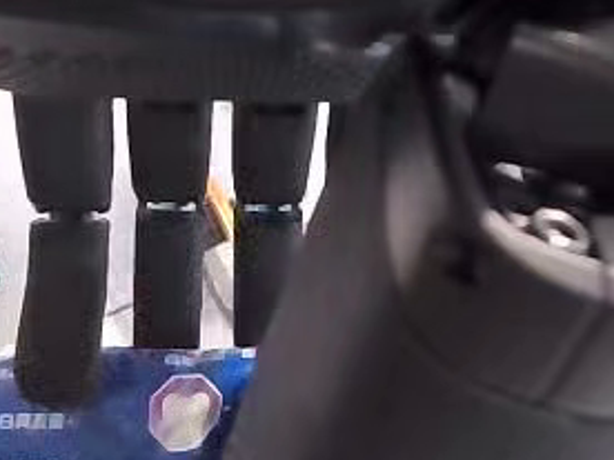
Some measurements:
1. Find the distance between the surface at (63, 256) and the camera. Tell me briefly.
Its depth is about 5.1 inches.
2. What's the length of the vector from the surface at (170, 65) to the surface at (63, 256)? Tell me briefly.
Looks like 3.2 inches.
3. The surface at (581, 334) vs the surface at (43, 392): is the first one nearer the camera? (yes/no)
yes
